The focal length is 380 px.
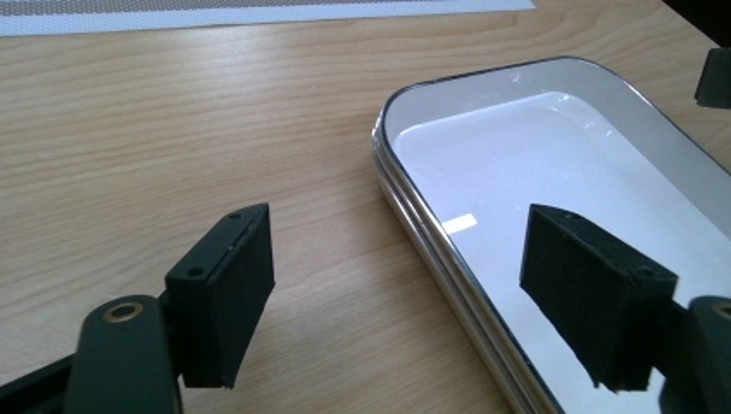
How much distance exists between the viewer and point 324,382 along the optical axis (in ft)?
0.39

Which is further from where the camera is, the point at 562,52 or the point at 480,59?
the point at 562,52

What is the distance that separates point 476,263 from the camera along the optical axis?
0.498ft

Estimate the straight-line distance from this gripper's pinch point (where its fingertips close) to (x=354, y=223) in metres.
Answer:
0.04

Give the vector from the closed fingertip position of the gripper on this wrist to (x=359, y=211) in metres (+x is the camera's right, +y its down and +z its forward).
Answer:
(-0.012, -0.006, 0.042)

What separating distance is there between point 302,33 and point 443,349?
17.6cm

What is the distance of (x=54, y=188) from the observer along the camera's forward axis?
0.13 metres

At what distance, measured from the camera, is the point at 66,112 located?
148 millimetres

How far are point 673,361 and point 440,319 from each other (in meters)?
0.08

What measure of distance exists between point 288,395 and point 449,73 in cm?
18.6

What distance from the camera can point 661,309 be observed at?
6.6cm

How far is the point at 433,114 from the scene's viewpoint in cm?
18.0

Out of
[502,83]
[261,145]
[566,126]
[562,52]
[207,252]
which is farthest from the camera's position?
[562,52]

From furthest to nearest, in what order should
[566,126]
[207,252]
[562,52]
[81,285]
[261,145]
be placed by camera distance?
[562,52]
[566,126]
[261,145]
[81,285]
[207,252]

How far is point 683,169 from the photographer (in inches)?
7.34

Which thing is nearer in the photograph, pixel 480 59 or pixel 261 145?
pixel 261 145

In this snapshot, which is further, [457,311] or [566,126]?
[566,126]

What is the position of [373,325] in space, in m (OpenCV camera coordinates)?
(0.003, 0.042, 0.132)

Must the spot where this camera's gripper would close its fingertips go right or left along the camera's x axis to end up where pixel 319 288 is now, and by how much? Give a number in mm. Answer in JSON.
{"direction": "left", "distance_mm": 26}

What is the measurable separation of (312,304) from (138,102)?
0.11 meters

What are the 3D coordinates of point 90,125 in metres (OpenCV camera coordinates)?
(-0.110, -0.033, 0.148)

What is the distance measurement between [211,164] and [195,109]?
3.1 centimetres

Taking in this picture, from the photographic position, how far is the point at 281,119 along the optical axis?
17.2 centimetres

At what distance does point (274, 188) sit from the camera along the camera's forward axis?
15.2 centimetres

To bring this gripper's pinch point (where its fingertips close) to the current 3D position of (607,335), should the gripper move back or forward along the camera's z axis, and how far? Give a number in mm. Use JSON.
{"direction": "back", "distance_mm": 43}

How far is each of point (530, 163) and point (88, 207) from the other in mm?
191

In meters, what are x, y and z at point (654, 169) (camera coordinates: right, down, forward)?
(0.153, -0.020, 0.197)
